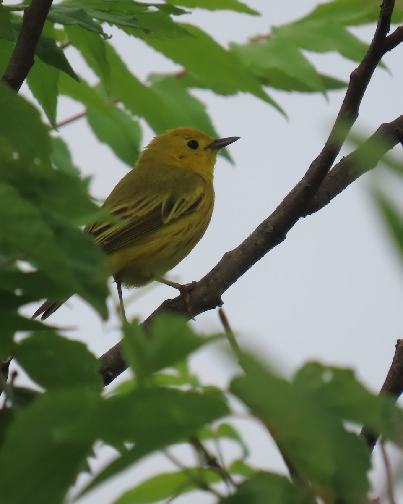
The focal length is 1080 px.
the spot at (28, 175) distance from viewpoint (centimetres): 20
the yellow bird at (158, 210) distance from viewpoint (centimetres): 44
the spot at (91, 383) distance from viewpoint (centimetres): 21
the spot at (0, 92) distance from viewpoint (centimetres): 21
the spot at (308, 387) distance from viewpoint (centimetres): 19
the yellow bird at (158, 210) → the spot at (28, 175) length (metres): 0.24
